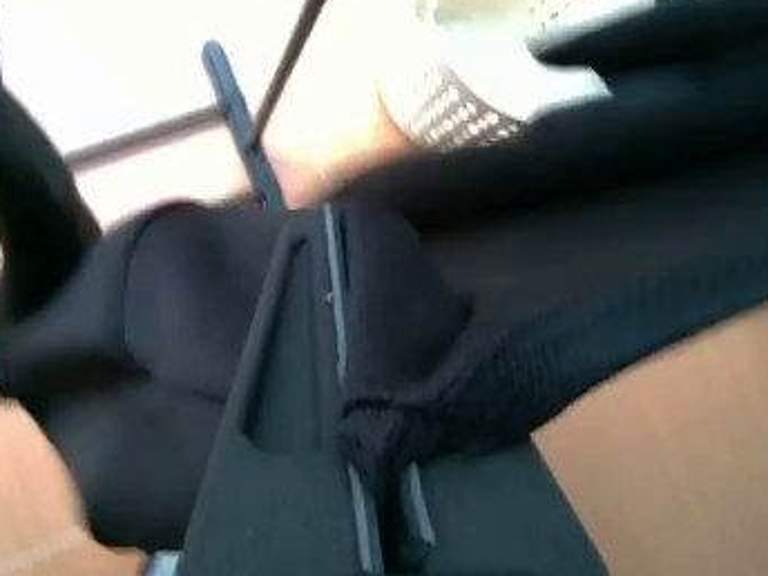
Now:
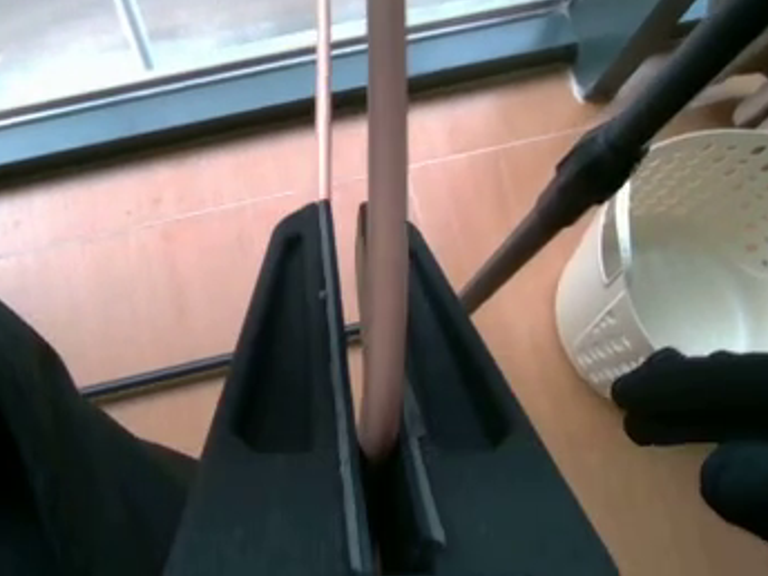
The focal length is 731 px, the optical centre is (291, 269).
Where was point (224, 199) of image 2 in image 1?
[64, 6]
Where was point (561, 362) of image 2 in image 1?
[394, 135]
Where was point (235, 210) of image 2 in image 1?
[77, 16]
